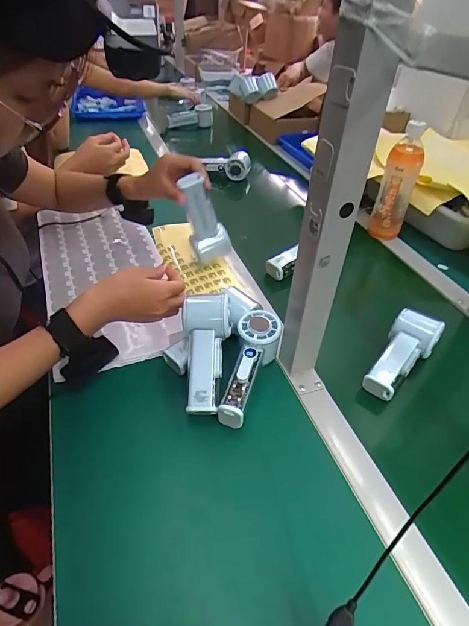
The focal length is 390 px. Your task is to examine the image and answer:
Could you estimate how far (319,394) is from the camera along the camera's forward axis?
0.509 meters

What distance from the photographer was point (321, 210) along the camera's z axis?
375 mm

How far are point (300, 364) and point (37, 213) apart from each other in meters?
0.628

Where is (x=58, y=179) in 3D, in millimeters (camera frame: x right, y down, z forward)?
(-328, -248, 728)

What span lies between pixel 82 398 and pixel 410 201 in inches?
27.04

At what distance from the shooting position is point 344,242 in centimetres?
39.7

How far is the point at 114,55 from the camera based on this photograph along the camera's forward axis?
377 mm

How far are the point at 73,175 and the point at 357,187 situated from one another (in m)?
0.563

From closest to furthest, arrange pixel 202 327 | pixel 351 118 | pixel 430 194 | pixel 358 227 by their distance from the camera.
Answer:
pixel 351 118 → pixel 202 327 → pixel 430 194 → pixel 358 227

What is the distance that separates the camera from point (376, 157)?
0.881m

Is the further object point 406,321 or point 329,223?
point 406,321

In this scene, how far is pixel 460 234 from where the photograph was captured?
2.530ft

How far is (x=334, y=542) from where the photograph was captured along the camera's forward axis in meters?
0.372

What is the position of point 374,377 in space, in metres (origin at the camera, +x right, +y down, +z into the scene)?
(0.183, 0.084, 0.509)

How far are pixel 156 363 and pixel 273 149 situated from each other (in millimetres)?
1050

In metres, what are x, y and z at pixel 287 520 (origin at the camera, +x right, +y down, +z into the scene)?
(0.053, 0.209, 0.394)

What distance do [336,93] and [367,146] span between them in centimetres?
5.4

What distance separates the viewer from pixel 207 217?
26.05 inches

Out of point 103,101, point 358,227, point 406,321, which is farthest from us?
point 103,101

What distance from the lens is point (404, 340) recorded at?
0.559 m

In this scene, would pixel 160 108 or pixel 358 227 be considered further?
pixel 160 108

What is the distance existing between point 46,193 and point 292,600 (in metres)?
0.765
